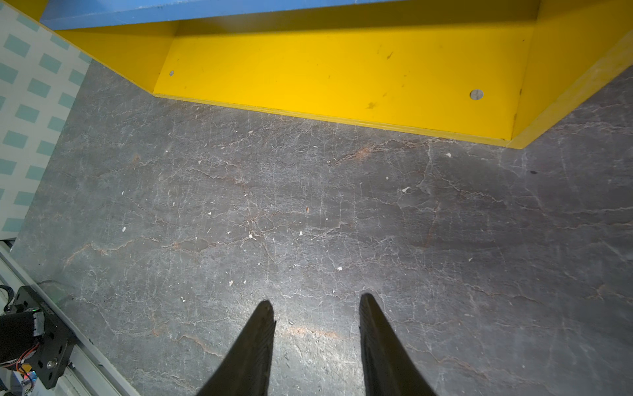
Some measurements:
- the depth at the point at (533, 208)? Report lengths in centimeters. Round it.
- 17 centimeters or so.
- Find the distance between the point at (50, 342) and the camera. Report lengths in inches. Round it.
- 13 inches, roughly.
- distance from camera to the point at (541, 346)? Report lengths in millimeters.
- Around 157 millimeters.
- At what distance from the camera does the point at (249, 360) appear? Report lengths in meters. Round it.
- It's about 0.07 meters away.
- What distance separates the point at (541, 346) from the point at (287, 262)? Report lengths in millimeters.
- It's about 208 millimeters.
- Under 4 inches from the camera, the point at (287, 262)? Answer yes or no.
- No.
